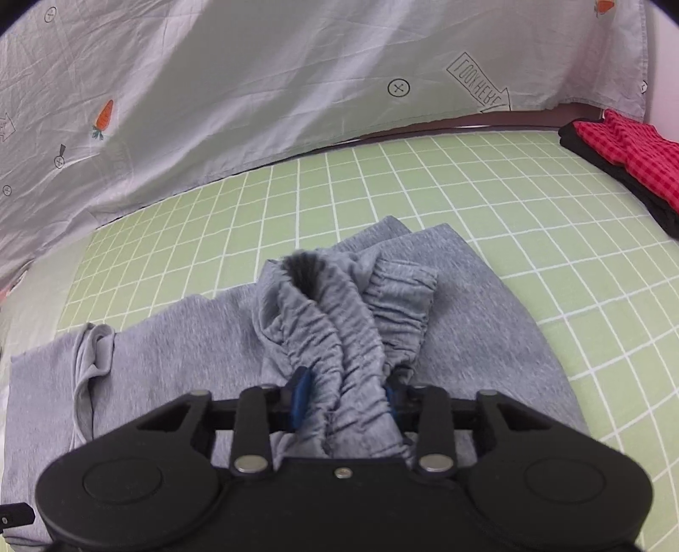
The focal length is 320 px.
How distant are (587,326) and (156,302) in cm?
39.7

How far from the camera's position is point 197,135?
40.2 cm

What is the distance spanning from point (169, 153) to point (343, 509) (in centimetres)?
53.7

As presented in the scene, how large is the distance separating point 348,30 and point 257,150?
0.223 meters

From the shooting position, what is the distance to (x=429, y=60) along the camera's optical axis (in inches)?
12.72

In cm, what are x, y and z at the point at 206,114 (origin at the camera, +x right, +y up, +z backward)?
(-20.8, 27.1, -38.2)

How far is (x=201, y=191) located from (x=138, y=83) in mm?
214

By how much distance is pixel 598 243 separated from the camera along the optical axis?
24.2 centimetres

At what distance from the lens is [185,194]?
17.55 inches

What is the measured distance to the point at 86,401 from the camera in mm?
201

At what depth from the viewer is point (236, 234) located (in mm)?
337

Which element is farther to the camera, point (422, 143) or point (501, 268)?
point (422, 143)

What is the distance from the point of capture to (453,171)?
0.352 m

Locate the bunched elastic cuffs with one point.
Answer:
[360,323]

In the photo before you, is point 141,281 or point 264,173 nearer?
point 141,281

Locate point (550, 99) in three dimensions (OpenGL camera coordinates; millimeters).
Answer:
(334, 324, -364)

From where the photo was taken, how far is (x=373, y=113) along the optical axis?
388 millimetres
